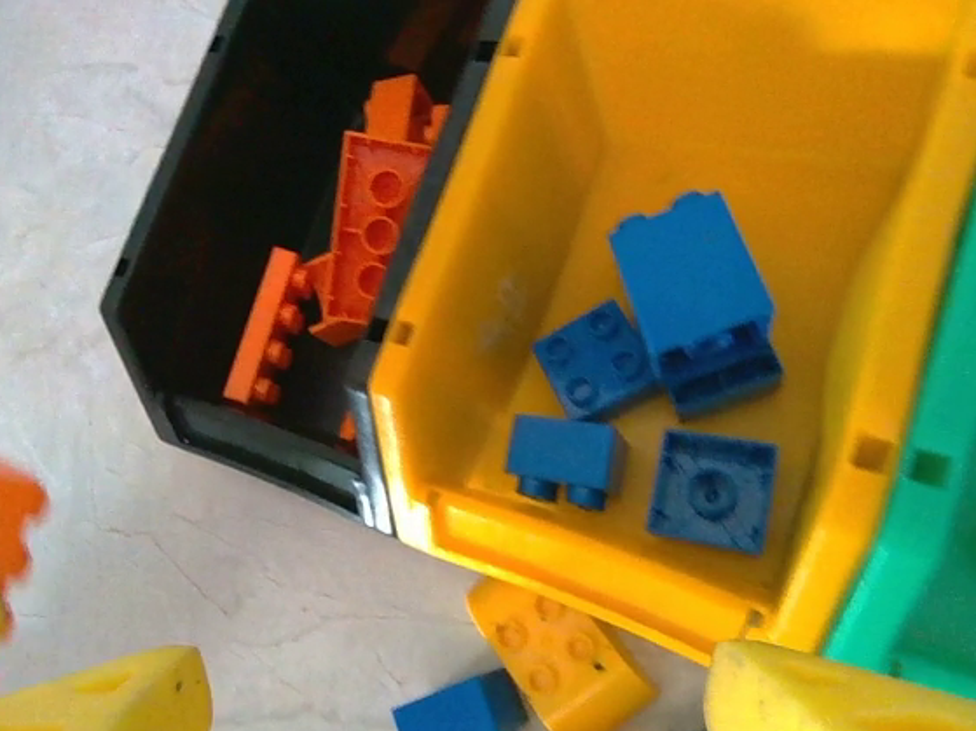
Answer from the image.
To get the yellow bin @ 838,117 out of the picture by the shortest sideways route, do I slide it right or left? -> Right
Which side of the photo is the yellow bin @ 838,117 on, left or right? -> Right
